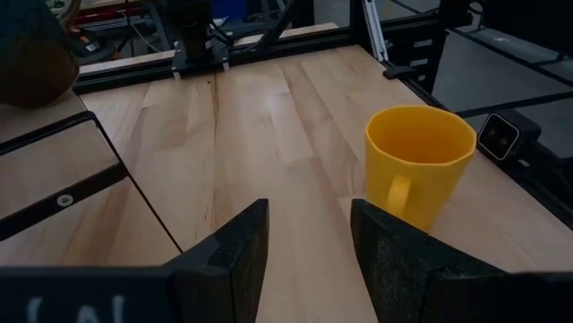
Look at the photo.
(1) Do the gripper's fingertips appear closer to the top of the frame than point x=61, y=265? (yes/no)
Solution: Yes.
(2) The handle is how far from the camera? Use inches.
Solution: The camera sees the handle at a depth of 8.6 in.
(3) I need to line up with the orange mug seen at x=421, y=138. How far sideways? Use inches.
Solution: The sideways correction needed to align the end effector with the orange mug is 4.8 in right.
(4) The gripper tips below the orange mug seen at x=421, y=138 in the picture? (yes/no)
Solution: Yes.
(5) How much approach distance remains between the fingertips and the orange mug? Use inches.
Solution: The forward offset of the orange mug from the gripper's fingertips along the gripper's pointing direction is 7.2 in.
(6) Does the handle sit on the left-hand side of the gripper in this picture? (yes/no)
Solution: no
